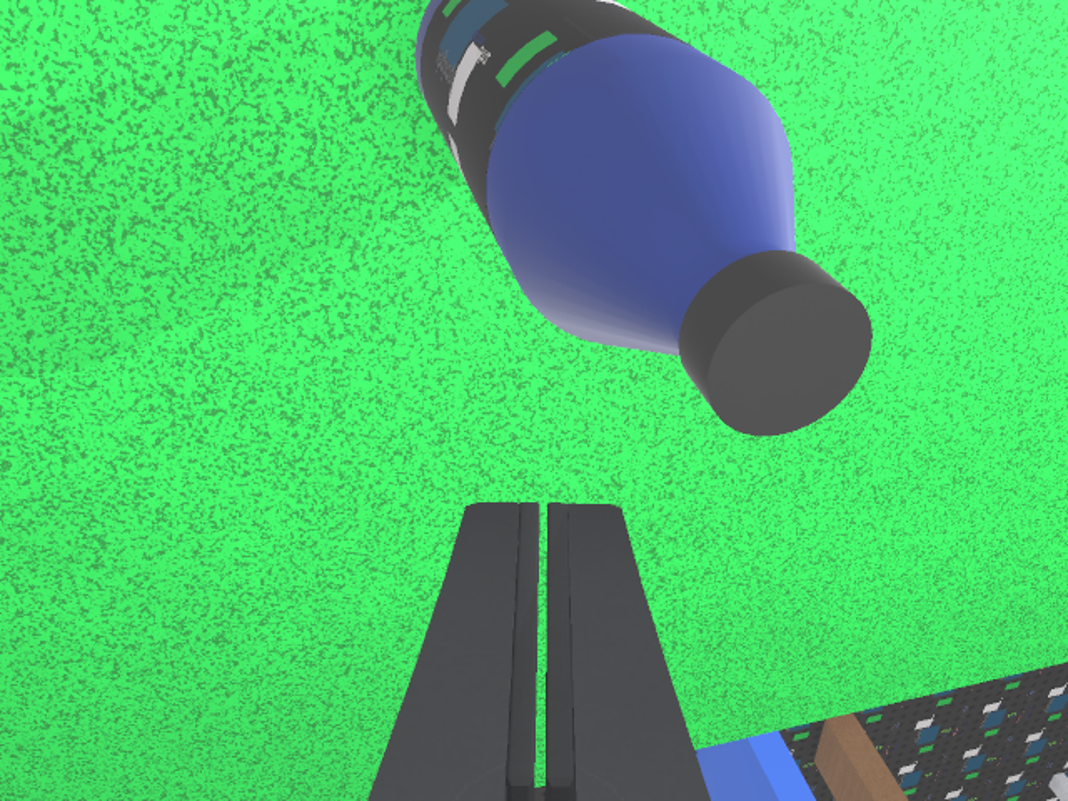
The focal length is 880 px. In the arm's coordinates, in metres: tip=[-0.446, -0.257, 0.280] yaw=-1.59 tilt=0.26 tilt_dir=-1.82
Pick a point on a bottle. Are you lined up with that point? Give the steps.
Bottle: at (643, 199)
Spot straight below the gripper: (366, 47)
Error right in the picture ≈ 0.038 m
Error up in the picture ≈ 0.010 m, ignoring height (the point only appears below the landing spot because of the viewpoint)
Picture right, in the arm's axes = (cos(yaw), sin(yaw)) = (cos(-1.59), sin(-1.59)) = (-0.019, -1.000)
Picture up, in the arm's axes = (-sin(yaw), cos(yaw)) = (1.000, -0.019)
Move = error right × picture right + error up × picture up = 0.038 × (-0.019, -1.000) + 0.010 × (1.000, -0.019) = (0.009, -0.038) m
Target = tip + move = (-0.446, -0.257) + (0.009, -0.038) = (-0.437, -0.295) m
Length of the move = √(0.009² + (-0.038)²) = 0.039 m
Lined up (within 0.02 m)? 0.039 ≥ 0.02, so no
